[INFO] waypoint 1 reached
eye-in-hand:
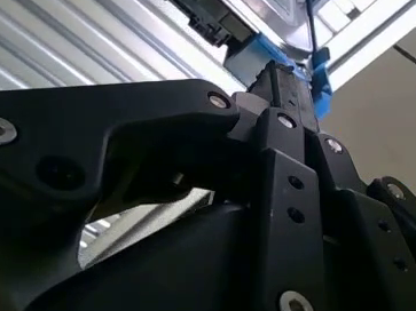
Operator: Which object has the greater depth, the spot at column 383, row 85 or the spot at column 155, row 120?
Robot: The spot at column 383, row 85
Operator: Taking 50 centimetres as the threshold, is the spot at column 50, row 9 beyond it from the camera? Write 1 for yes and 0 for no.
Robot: 0
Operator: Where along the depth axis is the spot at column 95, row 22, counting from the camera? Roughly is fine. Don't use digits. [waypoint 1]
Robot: Thirty-four centimetres
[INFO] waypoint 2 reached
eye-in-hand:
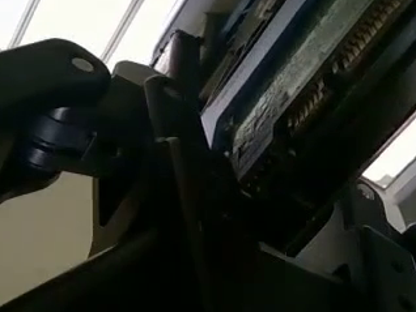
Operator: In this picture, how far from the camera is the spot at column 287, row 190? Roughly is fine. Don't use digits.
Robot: Ten centimetres
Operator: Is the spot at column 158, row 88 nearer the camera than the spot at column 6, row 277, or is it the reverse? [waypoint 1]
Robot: The spot at column 6, row 277
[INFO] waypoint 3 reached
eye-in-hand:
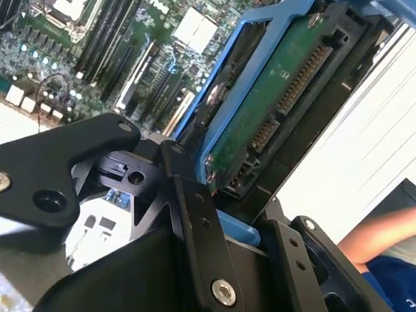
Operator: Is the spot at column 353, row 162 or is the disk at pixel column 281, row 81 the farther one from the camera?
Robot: The spot at column 353, row 162
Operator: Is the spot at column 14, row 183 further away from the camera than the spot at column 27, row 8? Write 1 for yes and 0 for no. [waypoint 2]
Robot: 0
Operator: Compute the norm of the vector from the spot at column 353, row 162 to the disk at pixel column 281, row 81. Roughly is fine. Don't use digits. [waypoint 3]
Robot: Forty-seven centimetres
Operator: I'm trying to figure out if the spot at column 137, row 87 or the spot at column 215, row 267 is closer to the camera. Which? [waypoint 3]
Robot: The spot at column 215, row 267
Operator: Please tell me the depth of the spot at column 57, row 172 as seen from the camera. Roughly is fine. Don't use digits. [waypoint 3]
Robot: Eight centimetres
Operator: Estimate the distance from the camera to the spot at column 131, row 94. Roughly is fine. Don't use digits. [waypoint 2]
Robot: Twelve centimetres
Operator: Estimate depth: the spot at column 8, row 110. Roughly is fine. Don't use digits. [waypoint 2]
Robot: Nine centimetres
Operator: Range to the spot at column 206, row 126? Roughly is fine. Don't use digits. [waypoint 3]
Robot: Fifteen centimetres
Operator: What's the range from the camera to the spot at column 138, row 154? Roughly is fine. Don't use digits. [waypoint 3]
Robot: Eleven centimetres
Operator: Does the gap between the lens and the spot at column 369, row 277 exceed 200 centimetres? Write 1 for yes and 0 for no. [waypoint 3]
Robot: 0
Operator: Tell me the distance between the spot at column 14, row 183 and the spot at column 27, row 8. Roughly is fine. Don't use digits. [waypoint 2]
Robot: Sixteen centimetres
